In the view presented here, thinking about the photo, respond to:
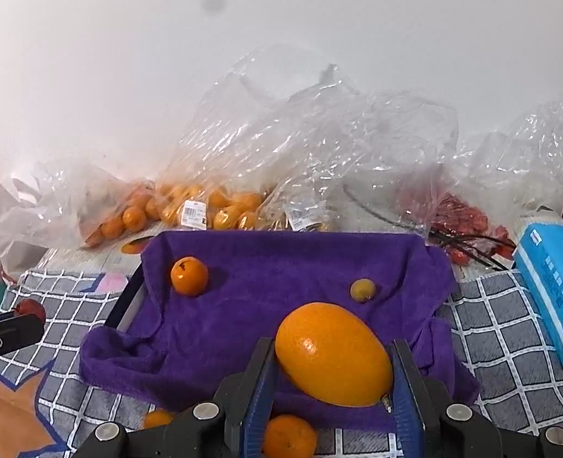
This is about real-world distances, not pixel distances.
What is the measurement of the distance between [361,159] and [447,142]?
0.10 metres

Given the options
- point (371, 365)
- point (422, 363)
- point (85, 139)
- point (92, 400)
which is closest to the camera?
point (371, 365)

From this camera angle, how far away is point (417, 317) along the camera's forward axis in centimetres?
28.4

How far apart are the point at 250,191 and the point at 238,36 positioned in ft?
0.75

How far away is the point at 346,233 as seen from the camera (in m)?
0.38

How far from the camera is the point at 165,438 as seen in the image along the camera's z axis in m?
0.06

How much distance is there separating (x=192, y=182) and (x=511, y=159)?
0.45 m

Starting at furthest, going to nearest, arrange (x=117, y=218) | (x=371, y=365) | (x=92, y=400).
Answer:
(x=117, y=218), (x=92, y=400), (x=371, y=365)

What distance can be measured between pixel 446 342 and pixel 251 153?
0.34 m

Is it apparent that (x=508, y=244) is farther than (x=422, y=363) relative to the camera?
Yes

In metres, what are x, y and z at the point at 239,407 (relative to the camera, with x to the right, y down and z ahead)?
(-0.012, 0.043, 0.074)

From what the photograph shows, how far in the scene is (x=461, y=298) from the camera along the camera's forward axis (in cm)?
31.2

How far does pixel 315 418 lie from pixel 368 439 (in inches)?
1.77

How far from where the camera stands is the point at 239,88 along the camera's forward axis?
1.240 feet

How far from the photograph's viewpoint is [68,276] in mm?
433

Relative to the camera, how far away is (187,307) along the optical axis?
1.170 feet

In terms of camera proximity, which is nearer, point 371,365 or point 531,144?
point 371,365

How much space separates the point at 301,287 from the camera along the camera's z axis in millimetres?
359

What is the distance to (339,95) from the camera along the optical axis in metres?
0.41

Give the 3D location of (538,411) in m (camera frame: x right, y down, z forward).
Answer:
(0.207, 0.148, 0.186)

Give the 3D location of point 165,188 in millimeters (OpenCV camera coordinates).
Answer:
(-181, -65, 503)

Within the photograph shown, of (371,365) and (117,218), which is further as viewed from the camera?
(117,218)
